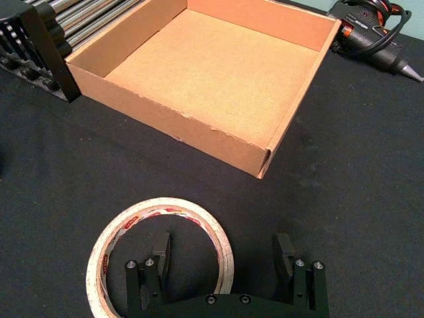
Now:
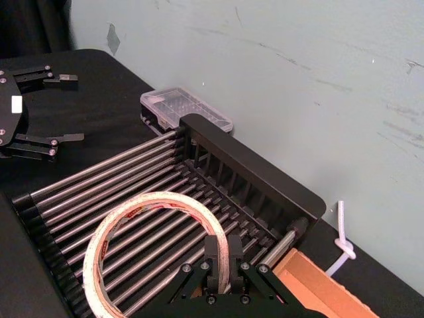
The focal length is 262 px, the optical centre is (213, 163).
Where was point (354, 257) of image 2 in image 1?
out of view
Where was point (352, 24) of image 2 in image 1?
out of view
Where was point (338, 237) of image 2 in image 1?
out of view
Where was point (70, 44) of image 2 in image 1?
out of view
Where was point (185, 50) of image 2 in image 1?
out of view
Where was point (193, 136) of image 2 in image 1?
out of view
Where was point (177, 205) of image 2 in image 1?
moved
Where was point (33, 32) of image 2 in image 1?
out of view
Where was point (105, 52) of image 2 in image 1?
out of view
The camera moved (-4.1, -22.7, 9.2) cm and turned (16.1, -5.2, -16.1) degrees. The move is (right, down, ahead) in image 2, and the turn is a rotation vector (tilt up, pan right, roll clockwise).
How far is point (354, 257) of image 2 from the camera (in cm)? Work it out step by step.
Match in image 1: out of view, so can't triangulate
Depth ≈ 31.7 cm
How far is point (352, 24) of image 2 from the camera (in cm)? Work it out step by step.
Match in image 1: out of view, so can't triangulate
Depth ≈ 25.8 cm
